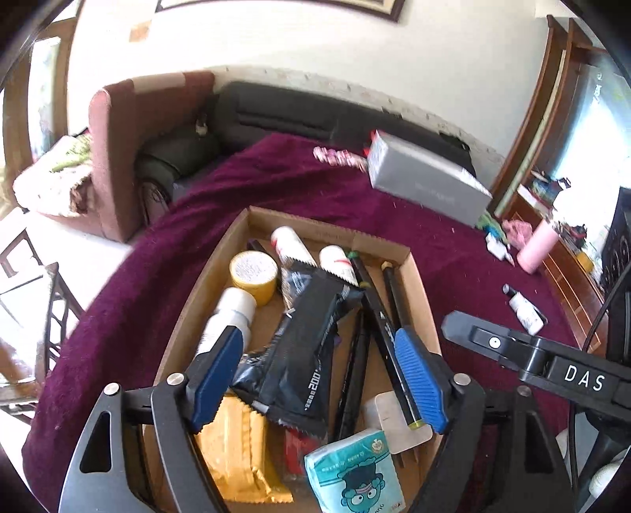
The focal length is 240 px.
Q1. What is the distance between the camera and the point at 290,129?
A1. The point at 290,129 sits about 1239 mm away.

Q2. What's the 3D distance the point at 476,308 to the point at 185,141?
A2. Best guess: 1353 mm.

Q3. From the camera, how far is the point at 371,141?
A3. The camera is 1244 mm from the point at 371,141.

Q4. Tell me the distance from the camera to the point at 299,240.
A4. Estimated at 247 mm.

